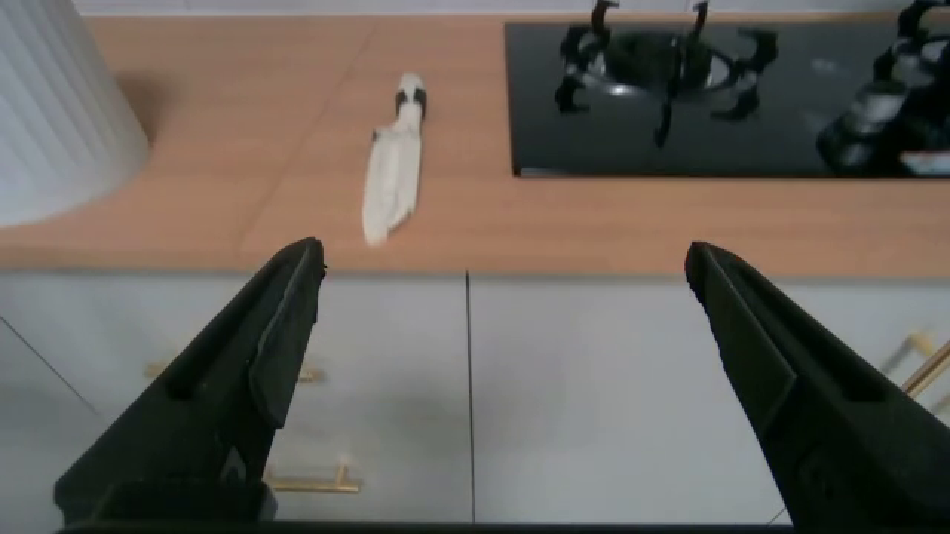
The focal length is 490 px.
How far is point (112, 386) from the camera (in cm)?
51.3
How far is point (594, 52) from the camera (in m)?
0.570
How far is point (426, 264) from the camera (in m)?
0.350
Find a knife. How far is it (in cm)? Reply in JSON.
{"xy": [395, 157], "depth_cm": 39.0}
